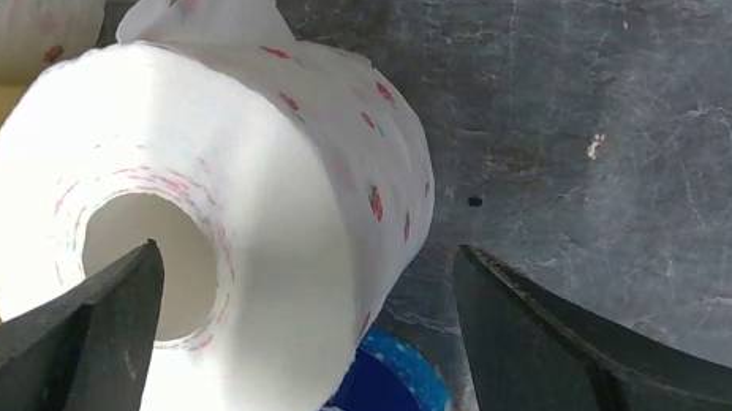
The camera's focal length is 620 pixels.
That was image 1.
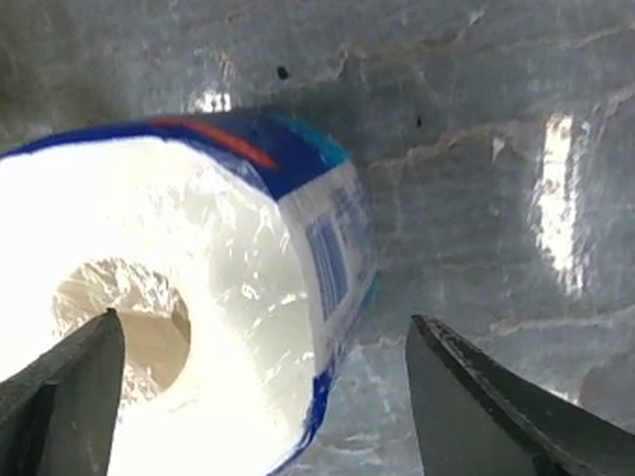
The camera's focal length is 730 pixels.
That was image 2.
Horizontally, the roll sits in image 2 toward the left.
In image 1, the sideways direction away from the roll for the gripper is right.
